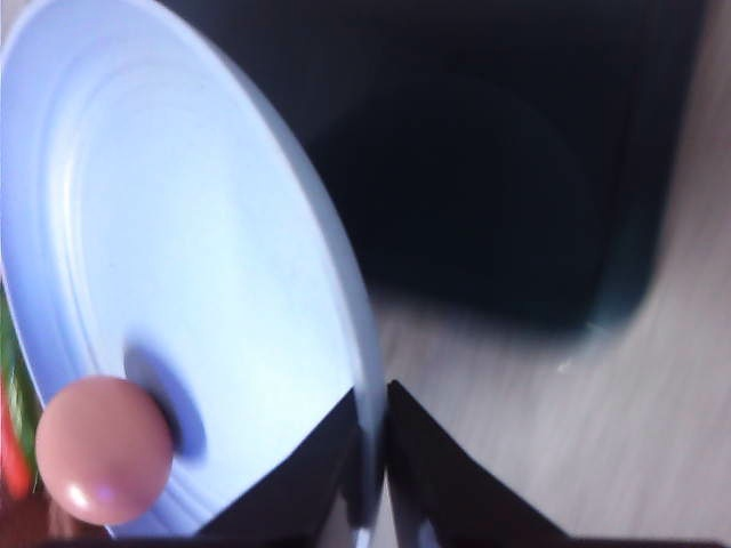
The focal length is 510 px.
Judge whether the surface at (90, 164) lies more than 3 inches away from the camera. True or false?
true
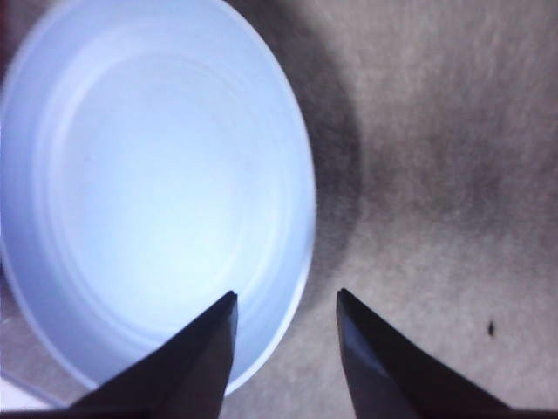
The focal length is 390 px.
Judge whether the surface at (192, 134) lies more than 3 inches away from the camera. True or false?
true
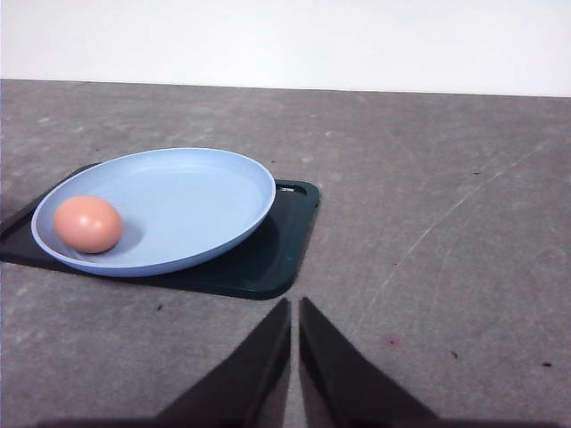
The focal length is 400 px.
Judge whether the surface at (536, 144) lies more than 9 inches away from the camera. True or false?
true
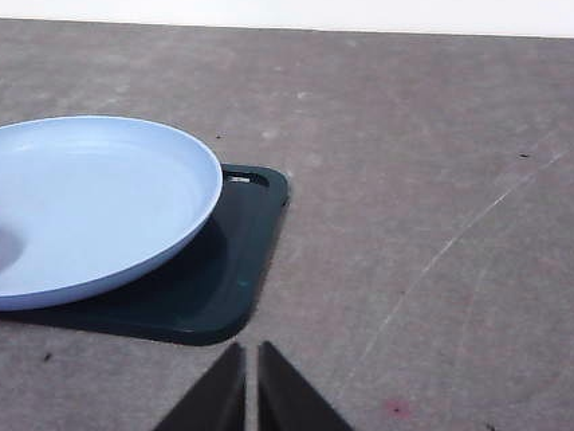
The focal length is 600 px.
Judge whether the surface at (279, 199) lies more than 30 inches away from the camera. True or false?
false
